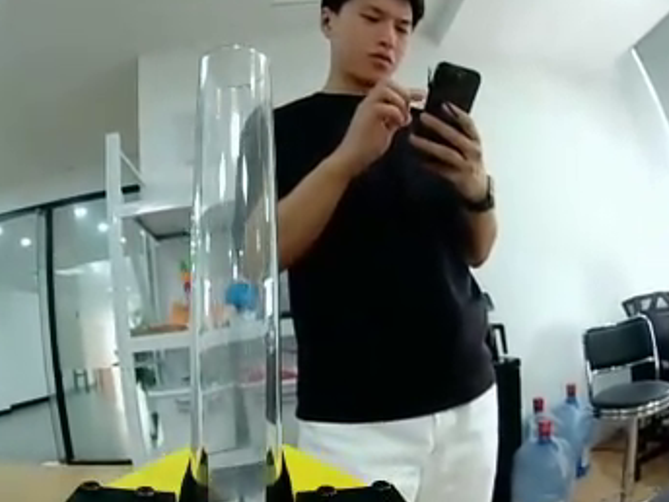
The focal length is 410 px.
**Question:** How far is pixel 506,72 from me, looking through this camera (m)? Reply in plain English.
**Answer:** The distance from the camera to pixel 506,72 comes out to 2.29 metres.

**Question:** Between pixel 88,160 and pixel 111,119, what's closest to the camera? Reply in plain English.
**Answer:** From the camera's viewpoint, the closer of pixel 88,160 and pixel 111,119 is pixel 111,119.

**Question:** I'm wondering how far pixel 323,176 is from pixel 111,119. Use m. Reply in plain English.
**Answer:** The segment joining pixel 111,119 and pixel 323,176 has a length of 2.57 metres.

**Question:** Need the farther of pixel 158,244 and pixel 323,176 from the camera. Reply in plain English.
**Answer:** Depth comparison of pixel 158,244 and pixel 323,176: the farther is pixel 158,244.

**Question:** How much is the distance from pixel 158,244 to pixel 57,65 (m)? Reply in plain English.
**Answer:** The segment joining pixel 158,244 and pixel 57,65 has a length of 1.34 metres.

**Question:** Is pixel 57,65 more distant from the camera than 0.8 metres?
**Answer:** Yes.

